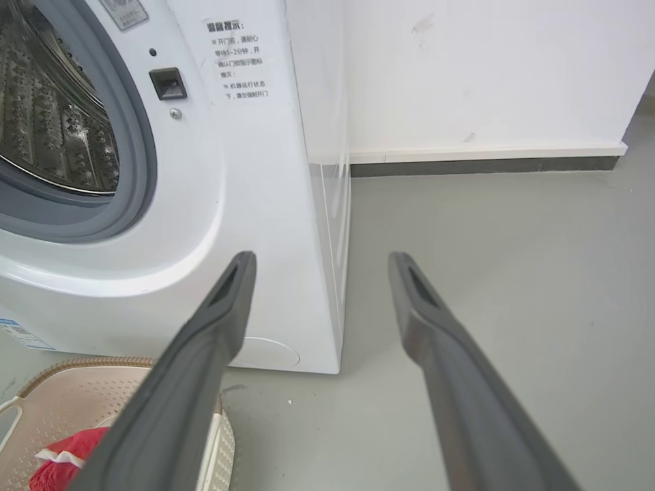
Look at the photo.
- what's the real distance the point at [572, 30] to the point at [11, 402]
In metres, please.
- 1.150 m.
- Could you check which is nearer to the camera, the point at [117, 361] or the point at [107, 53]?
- The point at [107, 53].
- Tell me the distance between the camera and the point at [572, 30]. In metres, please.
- 0.666 m.
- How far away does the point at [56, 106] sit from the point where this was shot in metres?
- 0.604 m.
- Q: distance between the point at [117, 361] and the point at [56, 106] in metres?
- 0.507 m.
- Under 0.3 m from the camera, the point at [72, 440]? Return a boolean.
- False
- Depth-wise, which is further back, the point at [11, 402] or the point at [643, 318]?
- The point at [643, 318].
